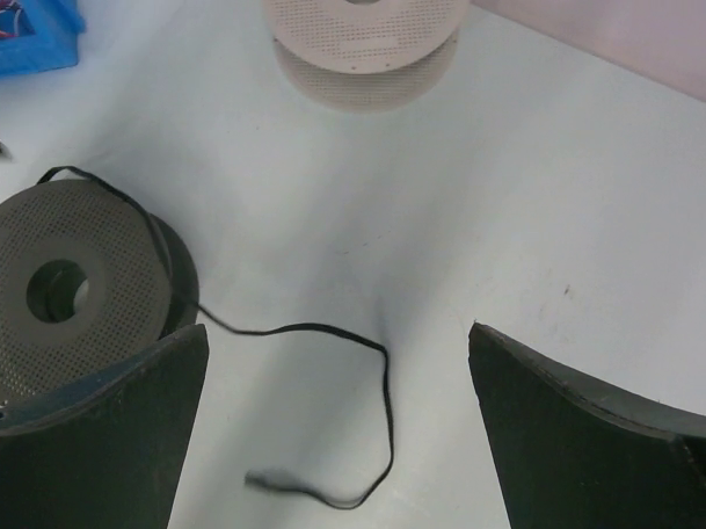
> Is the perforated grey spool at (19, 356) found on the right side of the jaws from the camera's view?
no
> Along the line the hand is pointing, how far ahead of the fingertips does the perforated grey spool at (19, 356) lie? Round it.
approx. 10 centimeters
